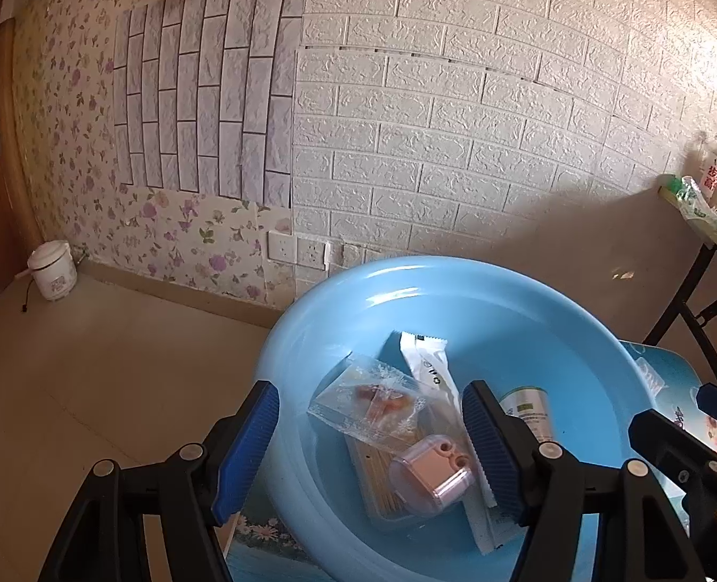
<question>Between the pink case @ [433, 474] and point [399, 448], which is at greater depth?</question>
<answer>Point [399, 448]</answer>
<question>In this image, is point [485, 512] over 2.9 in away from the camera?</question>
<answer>Yep</answer>
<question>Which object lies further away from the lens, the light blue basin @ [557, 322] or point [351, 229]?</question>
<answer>Point [351, 229]</answer>
